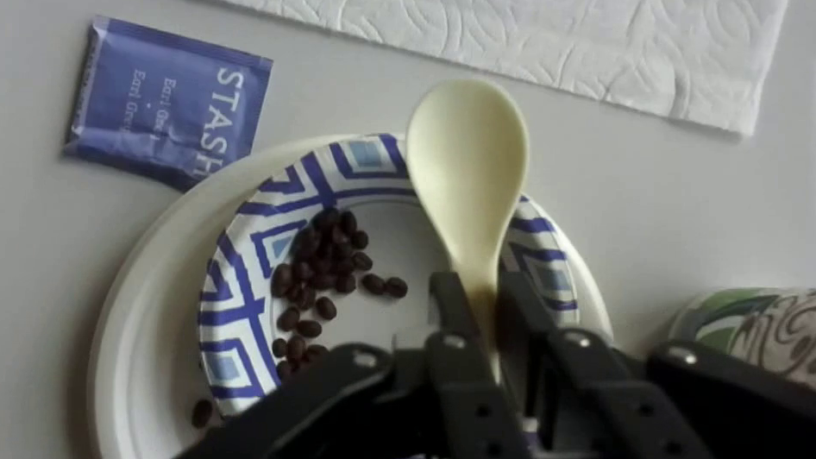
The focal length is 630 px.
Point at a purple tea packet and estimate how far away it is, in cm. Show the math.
Location: (170, 100)
Opposite edges: (81, 87), (255, 132)
Span in the image = sqrt((255 - 81)^2 + (132 - 87)^2) = 180 px
True span: about 7.5 cm
Depth = focal length * true span / span in the image = 630 * 7.5 / 180 = 26.2 cm
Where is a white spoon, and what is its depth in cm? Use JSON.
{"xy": [465, 132], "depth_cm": 18.6}
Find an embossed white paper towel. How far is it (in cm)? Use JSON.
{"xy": [618, 14], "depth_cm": 27.6}
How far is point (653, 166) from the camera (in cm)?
28.3
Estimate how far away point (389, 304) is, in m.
0.278
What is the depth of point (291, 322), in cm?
27.5
